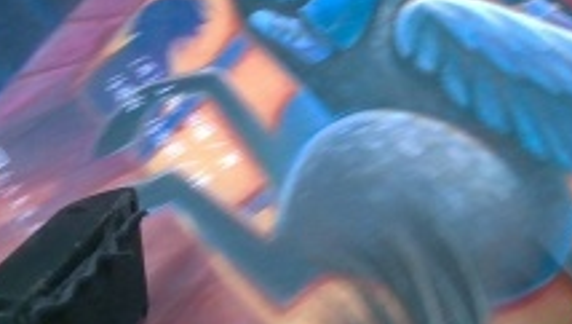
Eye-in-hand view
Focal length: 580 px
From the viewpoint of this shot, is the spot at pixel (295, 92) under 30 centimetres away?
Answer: Yes.
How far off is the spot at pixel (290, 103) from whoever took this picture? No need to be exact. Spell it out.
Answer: Thirteen centimetres.
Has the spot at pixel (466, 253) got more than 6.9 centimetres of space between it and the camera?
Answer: Yes.
